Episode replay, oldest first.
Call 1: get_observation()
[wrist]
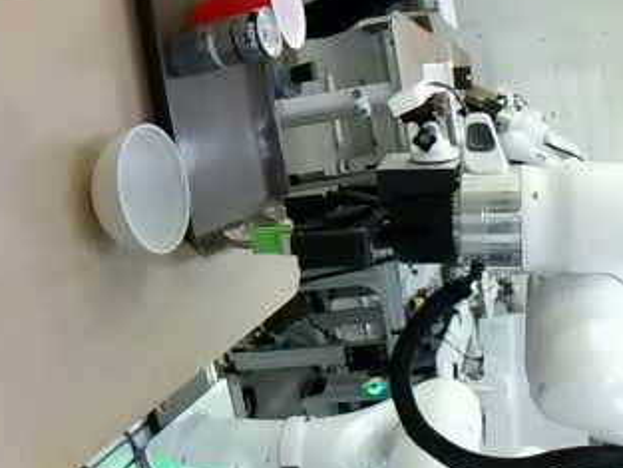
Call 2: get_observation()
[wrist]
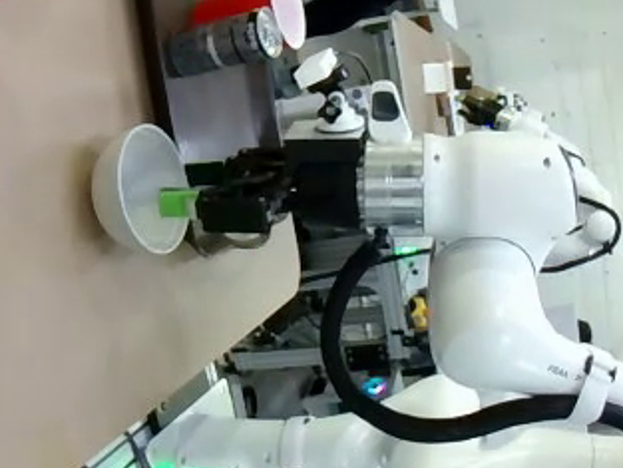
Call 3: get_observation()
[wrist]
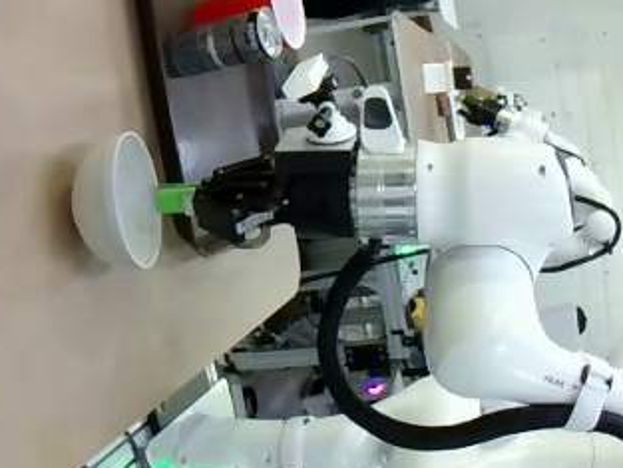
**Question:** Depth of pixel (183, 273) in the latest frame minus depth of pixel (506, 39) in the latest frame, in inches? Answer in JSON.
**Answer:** {"estimate_in": -137.3}

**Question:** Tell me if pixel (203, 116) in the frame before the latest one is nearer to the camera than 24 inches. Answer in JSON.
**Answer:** {"estimate": false}

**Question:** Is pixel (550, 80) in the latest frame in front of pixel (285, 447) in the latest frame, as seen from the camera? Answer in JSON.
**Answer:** {"estimate": false}

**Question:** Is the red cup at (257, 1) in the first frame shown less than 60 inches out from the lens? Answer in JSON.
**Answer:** {"estimate": true}

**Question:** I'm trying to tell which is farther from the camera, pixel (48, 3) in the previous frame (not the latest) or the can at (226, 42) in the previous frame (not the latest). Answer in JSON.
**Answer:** {"estimate": "can at (226, 42) in the previous frame (not the latest)"}

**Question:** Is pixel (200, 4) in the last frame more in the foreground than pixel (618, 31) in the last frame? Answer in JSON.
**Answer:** {"estimate": true}

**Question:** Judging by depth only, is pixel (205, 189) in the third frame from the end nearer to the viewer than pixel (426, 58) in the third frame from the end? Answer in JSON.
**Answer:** {"estimate": true}

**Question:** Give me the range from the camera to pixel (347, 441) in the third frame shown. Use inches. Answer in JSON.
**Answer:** {"estimate_in": 32.5}

